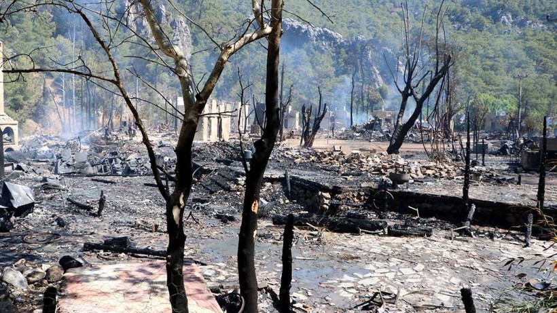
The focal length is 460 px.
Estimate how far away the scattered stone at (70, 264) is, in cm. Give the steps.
Opposite edges: (62, 268), (82, 262)
Real span ~ 24.5 cm
Span in pixels = sqrt((82 - 62)**2 + (268 - 262)**2) = 21 px
Depth = focal length * real span / span in pixels = 460 * 24.5 / 21 = 536.7 cm
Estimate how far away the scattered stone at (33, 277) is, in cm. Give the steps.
Opposite edges: (23, 274), (45, 274)
Real span ~ 25.5 cm
Span in pixels = 45 - 23 = 22 px
Depth = focal length * real span / span in pixels = 460 * 25.5 / 22 = 533.2 cm
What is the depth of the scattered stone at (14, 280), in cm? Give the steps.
Opposite edges: (2, 272), (28, 285)
Real span ~ 31.8 cm
Span in pixels = sqrt((28 - 2)**2 + (285 - 272)**2) = 29 px
Depth = focal length * real span / span in pixels = 460 * 31.8 / 29 = 504.4 cm
